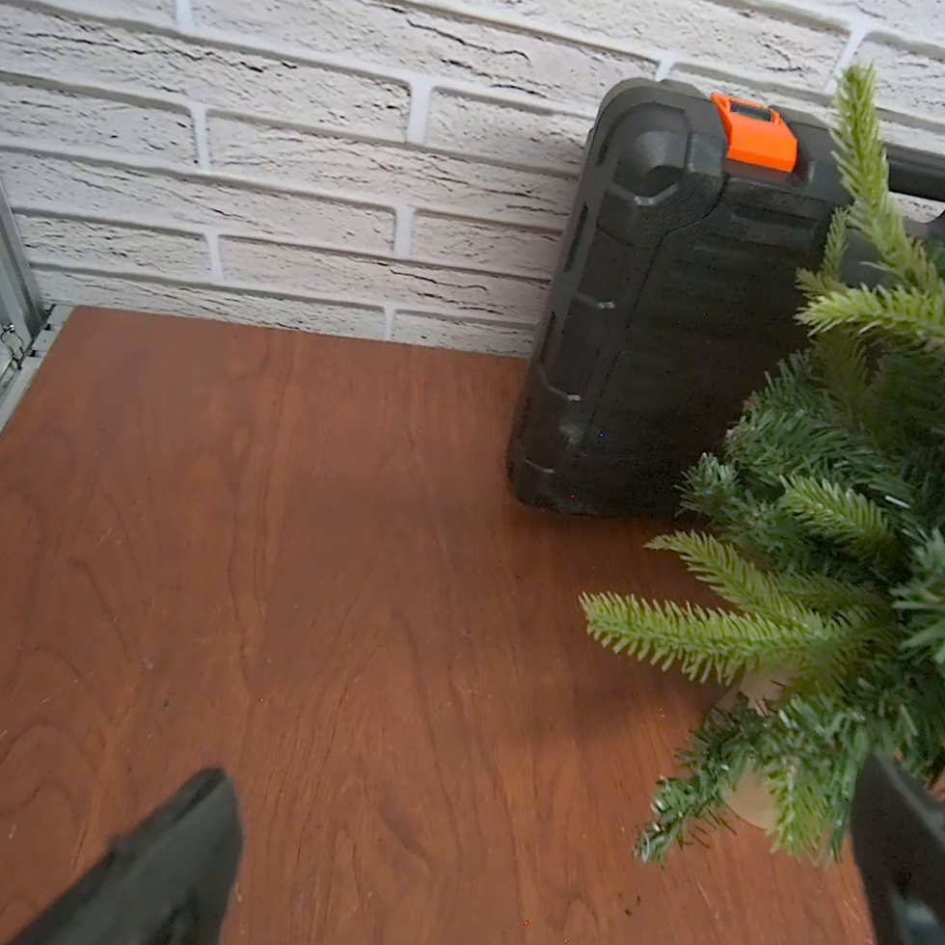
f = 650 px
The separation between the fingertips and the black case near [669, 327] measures 28.6 centimeters.
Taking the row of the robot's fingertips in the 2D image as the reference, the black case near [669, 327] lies above it.
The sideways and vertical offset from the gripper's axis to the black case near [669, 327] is 6.6 centimeters to the right and 3.3 centimeters down.
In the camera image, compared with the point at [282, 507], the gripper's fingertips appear lower.
